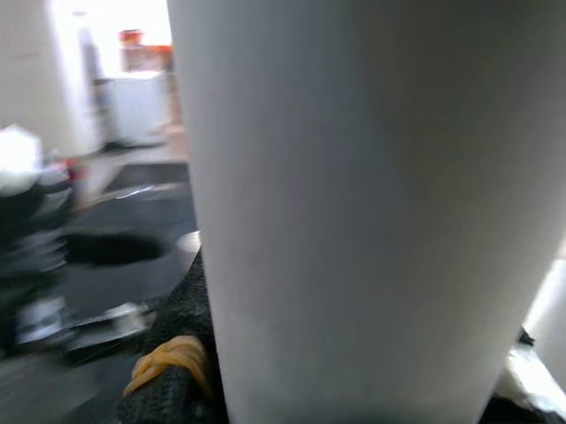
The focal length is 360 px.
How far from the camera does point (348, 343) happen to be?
0.055 meters

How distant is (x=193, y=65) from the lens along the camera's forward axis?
5.0 centimetres

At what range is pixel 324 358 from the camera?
57 millimetres

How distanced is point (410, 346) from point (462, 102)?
0.036 meters

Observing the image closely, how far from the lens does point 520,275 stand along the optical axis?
5.3 centimetres

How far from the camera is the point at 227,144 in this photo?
0.050m

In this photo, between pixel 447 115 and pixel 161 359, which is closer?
pixel 447 115

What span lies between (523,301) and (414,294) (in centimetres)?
2.1

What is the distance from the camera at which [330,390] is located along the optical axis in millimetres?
60

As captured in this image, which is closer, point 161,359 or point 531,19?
point 531,19

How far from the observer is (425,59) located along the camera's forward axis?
3.9 cm

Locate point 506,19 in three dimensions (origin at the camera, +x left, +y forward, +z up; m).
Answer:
(-0.023, 0.037, 0.019)

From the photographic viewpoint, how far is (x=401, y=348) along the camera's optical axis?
0.055 m

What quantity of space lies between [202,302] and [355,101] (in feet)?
0.160

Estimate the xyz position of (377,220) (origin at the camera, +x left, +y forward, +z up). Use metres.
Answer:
(-0.012, 0.046, -0.002)

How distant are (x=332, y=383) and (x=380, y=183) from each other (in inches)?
1.41

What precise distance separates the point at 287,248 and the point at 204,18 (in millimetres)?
32

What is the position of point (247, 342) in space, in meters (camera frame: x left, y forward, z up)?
(0.006, 0.061, -0.023)

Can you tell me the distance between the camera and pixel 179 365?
0.209 ft

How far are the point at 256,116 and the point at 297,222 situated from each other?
0.049ft
